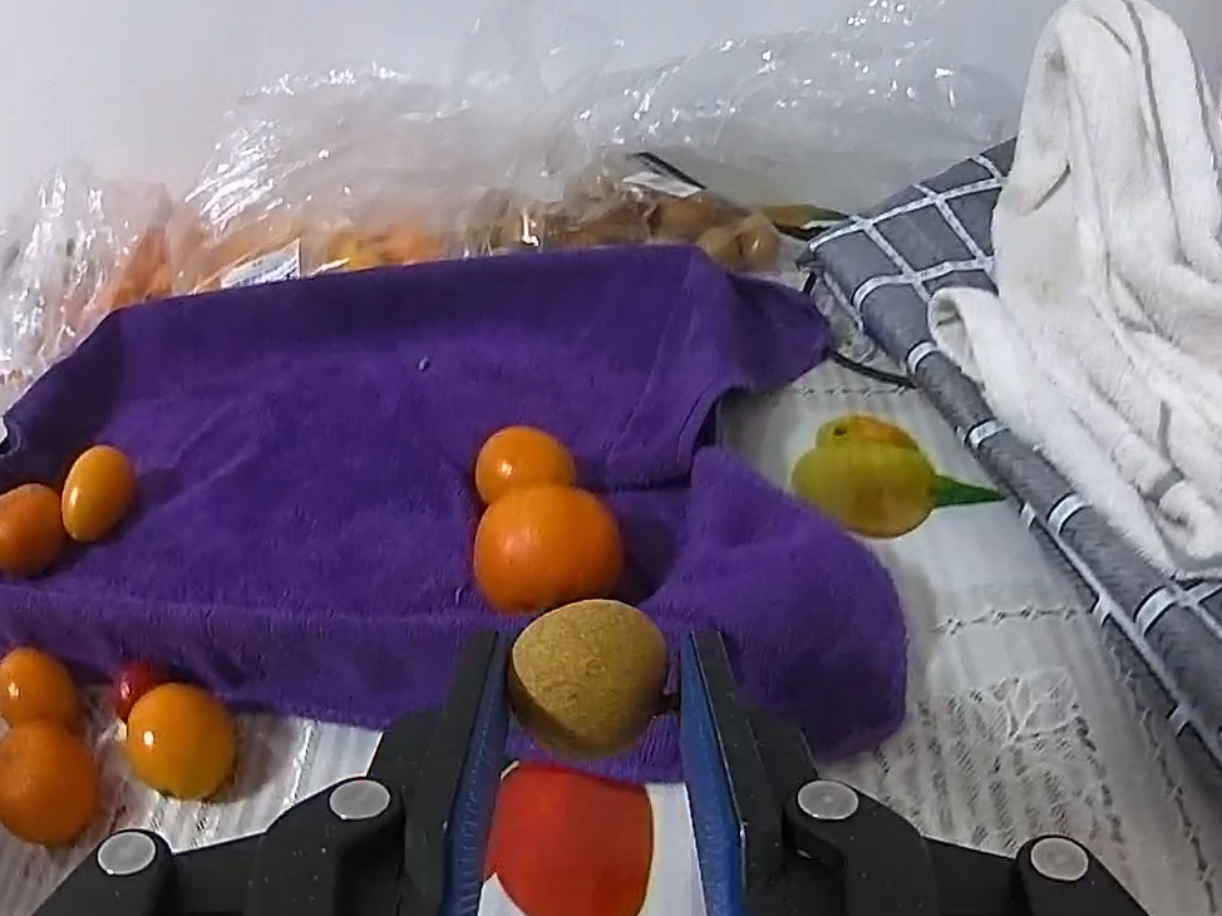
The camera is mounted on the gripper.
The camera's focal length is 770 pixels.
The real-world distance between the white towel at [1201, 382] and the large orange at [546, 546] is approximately 201 mm.
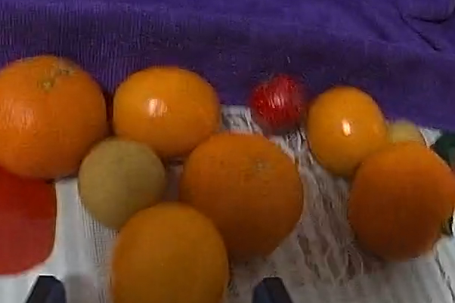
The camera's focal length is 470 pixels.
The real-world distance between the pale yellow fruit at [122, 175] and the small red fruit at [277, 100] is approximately 72 mm.
